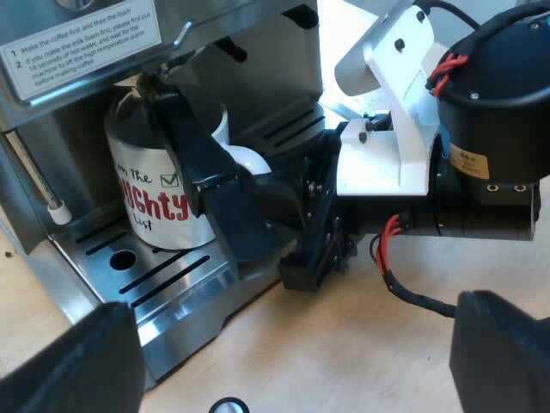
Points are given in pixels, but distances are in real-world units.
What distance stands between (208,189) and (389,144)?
11.3cm

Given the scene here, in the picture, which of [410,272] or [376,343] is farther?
[410,272]

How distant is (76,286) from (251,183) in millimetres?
153

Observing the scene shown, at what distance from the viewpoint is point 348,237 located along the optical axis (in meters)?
0.308

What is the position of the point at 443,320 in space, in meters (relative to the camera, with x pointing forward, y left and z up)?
(0.419, -0.129, -0.081)

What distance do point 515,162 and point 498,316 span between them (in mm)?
152

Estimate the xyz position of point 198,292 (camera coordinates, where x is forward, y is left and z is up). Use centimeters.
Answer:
(37.1, 6.0, -5.2)

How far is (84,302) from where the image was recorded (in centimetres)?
36.5

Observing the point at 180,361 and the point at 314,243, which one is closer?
the point at 314,243

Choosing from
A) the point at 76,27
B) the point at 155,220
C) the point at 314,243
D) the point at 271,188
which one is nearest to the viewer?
the point at 76,27

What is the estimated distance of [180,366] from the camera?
0.392 m

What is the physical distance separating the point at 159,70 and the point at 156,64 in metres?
0.041

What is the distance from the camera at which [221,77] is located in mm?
433

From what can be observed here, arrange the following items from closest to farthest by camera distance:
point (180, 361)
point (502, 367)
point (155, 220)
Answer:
point (502, 367) → point (155, 220) → point (180, 361)

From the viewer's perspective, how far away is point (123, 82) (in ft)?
0.991

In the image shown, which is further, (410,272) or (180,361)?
(410,272)

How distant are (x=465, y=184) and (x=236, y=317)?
222mm

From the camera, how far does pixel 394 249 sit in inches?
18.41

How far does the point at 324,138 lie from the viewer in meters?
0.324

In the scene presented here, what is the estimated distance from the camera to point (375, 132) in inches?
11.88

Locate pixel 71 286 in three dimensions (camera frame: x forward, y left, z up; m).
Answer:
(0.375, 0.150, -0.048)

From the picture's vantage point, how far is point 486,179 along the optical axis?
25.0cm

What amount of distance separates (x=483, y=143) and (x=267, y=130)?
285 millimetres
